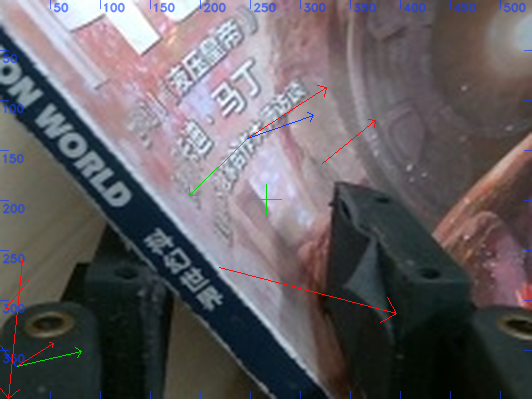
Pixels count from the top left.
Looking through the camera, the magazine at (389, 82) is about 153 mm away.
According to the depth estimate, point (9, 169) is 173 mm from the camera.
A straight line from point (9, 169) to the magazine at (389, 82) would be 113 mm long.
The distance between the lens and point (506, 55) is 155 mm.
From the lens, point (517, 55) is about 155 mm away.
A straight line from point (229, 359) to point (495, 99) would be 99 mm long.
